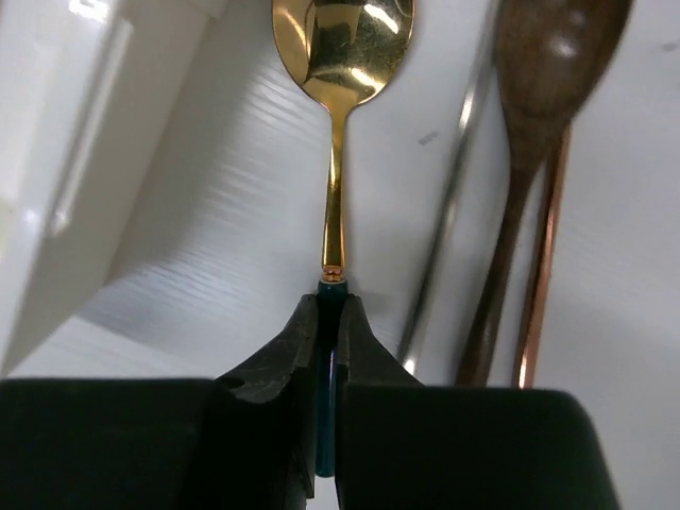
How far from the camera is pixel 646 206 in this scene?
0.14m

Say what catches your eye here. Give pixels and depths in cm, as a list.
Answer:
- gold spoon (340, 43): 12.2 cm

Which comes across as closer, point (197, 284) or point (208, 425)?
point (208, 425)

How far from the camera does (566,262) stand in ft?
0.49

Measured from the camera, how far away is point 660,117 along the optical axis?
0.13 m

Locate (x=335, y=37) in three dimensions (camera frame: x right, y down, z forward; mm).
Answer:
(-4, -63, 122)

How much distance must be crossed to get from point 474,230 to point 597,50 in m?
0.06

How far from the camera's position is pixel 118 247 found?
0.14 metres

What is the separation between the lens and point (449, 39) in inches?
4.95

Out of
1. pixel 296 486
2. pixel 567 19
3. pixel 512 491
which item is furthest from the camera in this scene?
pixel 567 19

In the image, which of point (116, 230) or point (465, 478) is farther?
point (116, 230)

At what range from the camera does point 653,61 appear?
12.8 centimetres

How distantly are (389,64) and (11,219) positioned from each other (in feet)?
0.43

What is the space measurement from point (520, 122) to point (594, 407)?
0.397 ft

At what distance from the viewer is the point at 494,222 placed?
0.14 meters

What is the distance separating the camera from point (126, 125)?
129 millimetres

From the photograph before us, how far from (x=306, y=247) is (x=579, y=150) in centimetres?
9.7

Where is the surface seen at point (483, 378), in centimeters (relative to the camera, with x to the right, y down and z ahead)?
(5.0, 4.8, 15.6)
